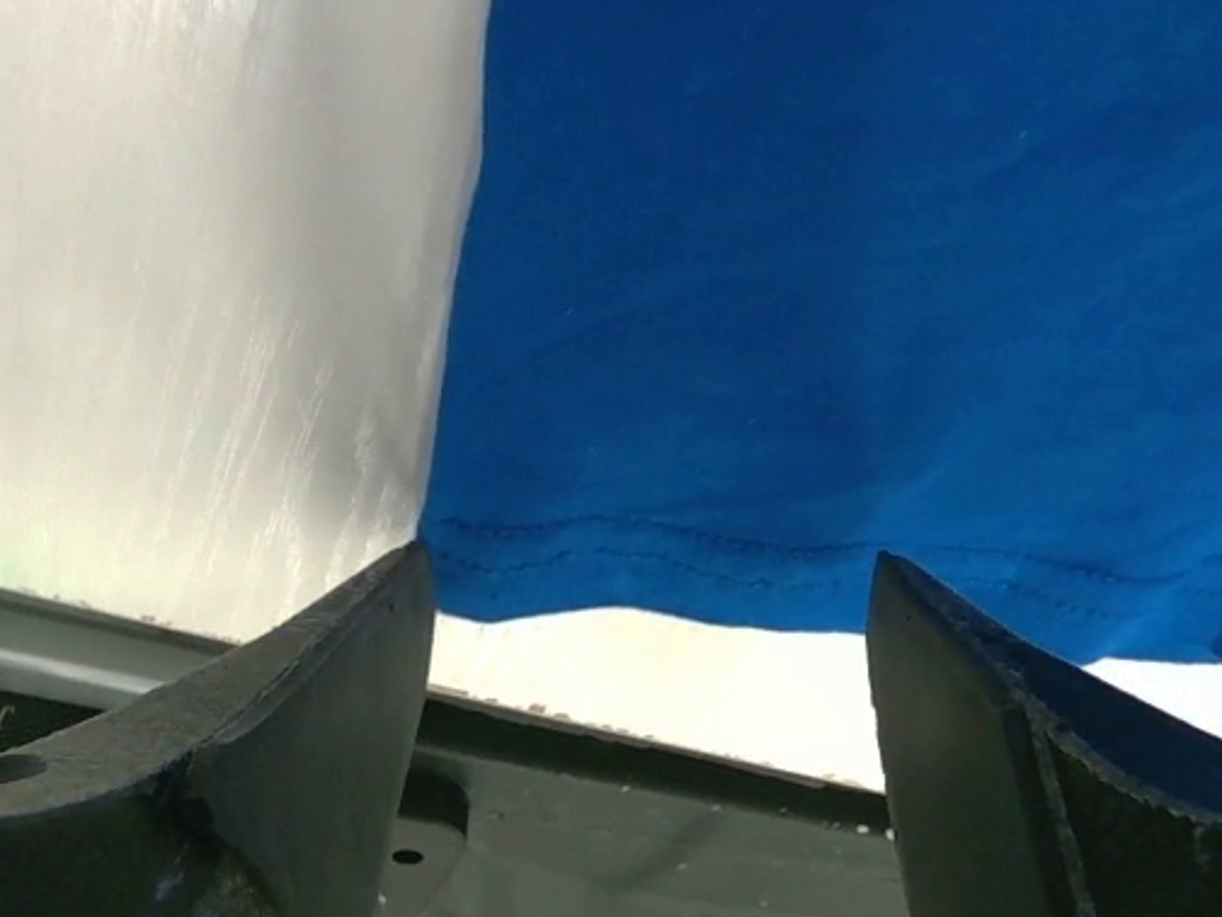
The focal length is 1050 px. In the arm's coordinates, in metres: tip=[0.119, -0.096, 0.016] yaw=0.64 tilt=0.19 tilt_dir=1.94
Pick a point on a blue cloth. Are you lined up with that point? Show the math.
Blue cloth: at (1068, 236)
Where the gripper would land: (640, 512)
Error right in the picture ≈ 0.054 m
Error up in the picture ≈ 0.047 m
Picture right, in the arm's axes = (cos(yaw), sin(yaw)) = (cos(0.64), sin(0.64)) = (0.802, 0.597)
Picture up, in the arm's axes = (-sin(yaw), cos(yaw)) = (-0.597, 0.802)
Move = error right × picture right + error up × picture up = 0.054 × (0.802, 0.597) + 0.047 × (-0.597, 0.802) = (0.015, 0.070) m
New position = tip + move = (0.119, -0.096) + (0.015, 0.070) = (0.134, -0.026) m
Length of the move = √(0.015² + 0.070²) = 0.072 m
Lined up (within 0.02 m)? 0.072 ≥ 0.02, so no
